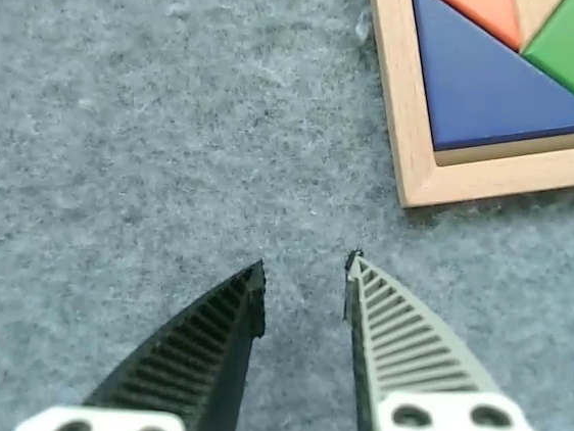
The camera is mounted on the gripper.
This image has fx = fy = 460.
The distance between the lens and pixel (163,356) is 93 millimeters.
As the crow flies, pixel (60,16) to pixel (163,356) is 110 millimeters.
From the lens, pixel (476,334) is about 129 millimeters away.
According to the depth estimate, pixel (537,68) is 124 millimeters from the camera.
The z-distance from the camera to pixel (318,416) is 130 millimeters.
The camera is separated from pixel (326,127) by 135 millimeters.
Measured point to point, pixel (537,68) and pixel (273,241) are 86 millimeters apart.
